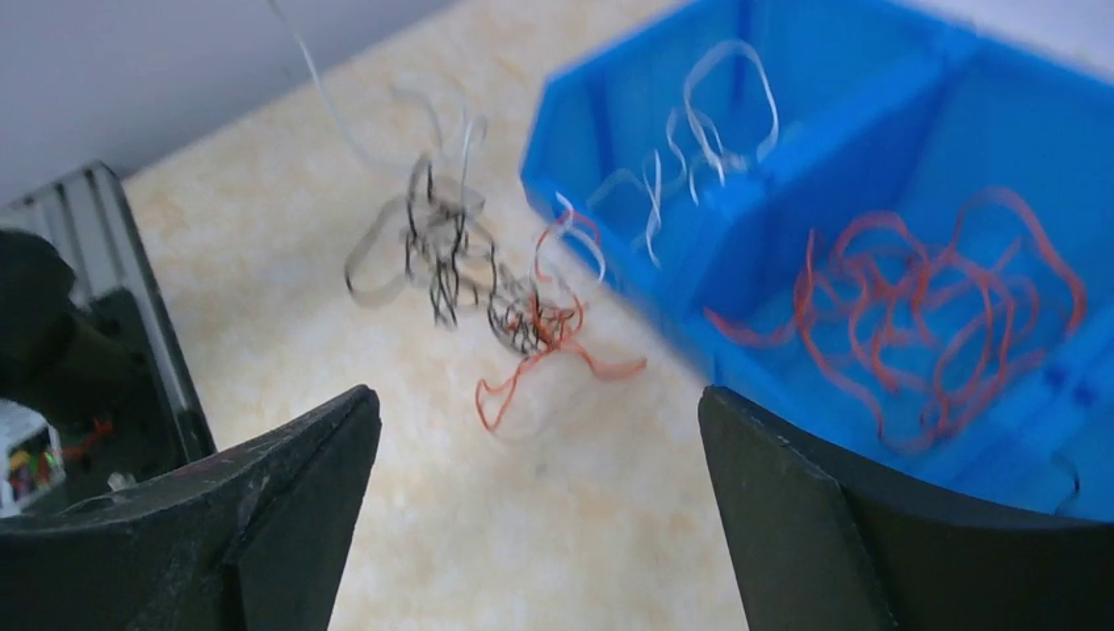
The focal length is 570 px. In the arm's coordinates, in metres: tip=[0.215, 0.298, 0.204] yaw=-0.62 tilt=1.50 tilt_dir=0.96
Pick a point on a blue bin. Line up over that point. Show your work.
Blue bin: pixel (930, 115)
Going straight down, the gripper lands at: (599, 567)
Gap right in the image ~ 0.214 m
Gap up in the image ~ 0.223 m
Image right, in the arm's axes = (cos(yaw), sin(yaw)) = (cos(-0.62), sin(-0.62)) = (0.814, -0.581)
Image up, in the arm's axes = (-sin(yaw), cos(yaw)) = (0.581, 0.814)
Move = gap right * image right + gap up * image up = 0.214 * (0.814, -0.581) + 0.223 * (0.581, 0.814) = (0.304, 0.057) m
New position = tip + move = (0.215, 0.298) + (0.304, 0.057) = (0.519, 0.355) m
Length of the move = sqrt(0.304**2 + 0.057**2) = 0.309 m
Already lined up (within 0.02 m)? 0.309 >= 0.02, so no
